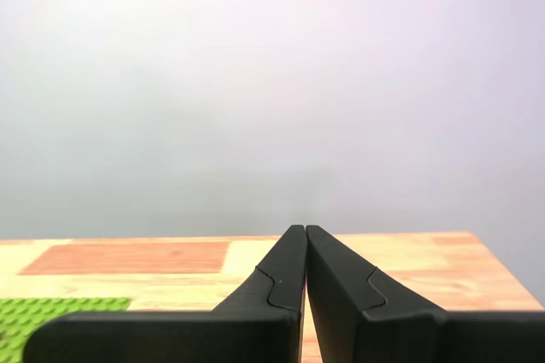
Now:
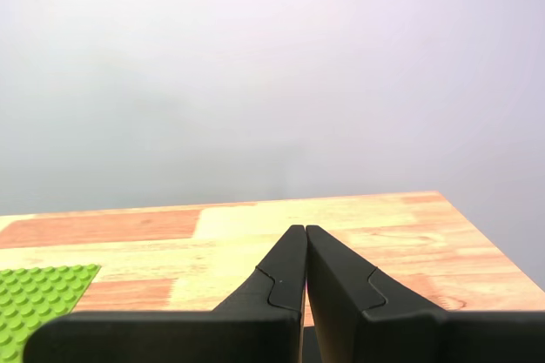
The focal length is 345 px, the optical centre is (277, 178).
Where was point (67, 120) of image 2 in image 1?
[104, 141]
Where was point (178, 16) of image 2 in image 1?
[213, 45]
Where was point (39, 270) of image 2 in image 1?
[74, 300]
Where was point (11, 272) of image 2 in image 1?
[49, 300]
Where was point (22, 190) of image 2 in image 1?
[59, 205]
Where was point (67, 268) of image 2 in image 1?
[100, 300]
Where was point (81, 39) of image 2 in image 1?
[121, 66]
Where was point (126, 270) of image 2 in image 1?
[155, 305]
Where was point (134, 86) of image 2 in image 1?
[168, 110]
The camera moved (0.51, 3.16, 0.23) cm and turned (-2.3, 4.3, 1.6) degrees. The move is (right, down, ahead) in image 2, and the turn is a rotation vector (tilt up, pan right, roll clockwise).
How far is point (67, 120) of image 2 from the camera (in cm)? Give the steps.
Same point in image 1: (104, 141)
Lens distortion: small
Corrected for the turn = (104, 141) rotated by (2.3, -4.3, -1.6) degrees = (68, 131)
Parallax in y = 131 − 120 = 11 px
Pixels from centre = 131 − 178 = -47 px
Depth = (focal length × move down − pixels from centre × move ahead) ÷ parallax = (345 × 3.16 − (-47) × 0.23) ÷ 11 = (1090.2 − (-10.81)) ÷ 11 = 1101.01 ÷ 11 = 100.1 cm
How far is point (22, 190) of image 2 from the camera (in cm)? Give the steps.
Same point in image 1: (59, 205)
Lens distortion: small
Corrected for the turn = (59, 205) rotated by (2.3, -4.3, -1.6) degrees = (22, 199)
Parallax in y = 199 − 190 = 9 px, too small to triangulate
Estimated depth ≈ 108.3 cm
